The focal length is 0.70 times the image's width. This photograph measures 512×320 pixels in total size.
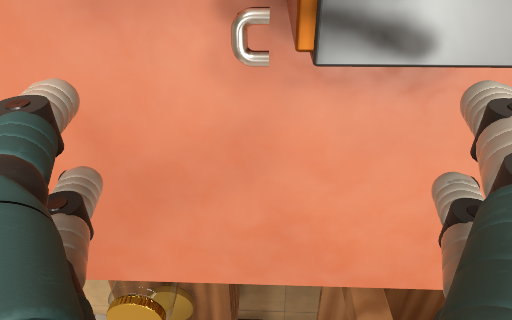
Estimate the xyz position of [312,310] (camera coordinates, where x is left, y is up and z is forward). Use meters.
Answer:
(-0.279, -0.743, 1.781)

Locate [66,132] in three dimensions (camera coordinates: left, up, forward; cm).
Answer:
(17.6, 2.6, 33.6)

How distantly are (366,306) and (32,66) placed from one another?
588 mm

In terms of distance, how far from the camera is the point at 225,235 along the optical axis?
0.399 metres

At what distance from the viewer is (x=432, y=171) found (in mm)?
343

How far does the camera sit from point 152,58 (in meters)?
0.295

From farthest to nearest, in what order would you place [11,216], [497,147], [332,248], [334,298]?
[334,298], [332,248], [497,147], [11,216]

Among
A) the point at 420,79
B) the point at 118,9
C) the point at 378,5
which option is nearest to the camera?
the point at 378,5

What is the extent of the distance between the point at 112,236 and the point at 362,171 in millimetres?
281

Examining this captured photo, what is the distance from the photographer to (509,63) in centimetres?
15.7

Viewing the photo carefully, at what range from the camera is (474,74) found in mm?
291

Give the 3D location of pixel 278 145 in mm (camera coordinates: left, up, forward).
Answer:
(-21, 13, 334)

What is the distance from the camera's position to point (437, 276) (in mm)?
421

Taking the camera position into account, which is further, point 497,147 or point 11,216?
point 497,147

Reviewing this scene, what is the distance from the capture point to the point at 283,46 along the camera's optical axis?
0.936 ft

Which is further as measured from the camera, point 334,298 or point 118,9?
point 334,298

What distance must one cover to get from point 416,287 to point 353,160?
0.205 m

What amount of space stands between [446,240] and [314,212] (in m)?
0.263

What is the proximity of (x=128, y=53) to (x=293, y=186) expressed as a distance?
0.631 ft

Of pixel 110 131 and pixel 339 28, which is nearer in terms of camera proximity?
pixel 339 28

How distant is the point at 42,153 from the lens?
9.0cm

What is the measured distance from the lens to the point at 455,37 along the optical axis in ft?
0.500

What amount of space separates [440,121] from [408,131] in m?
0.027
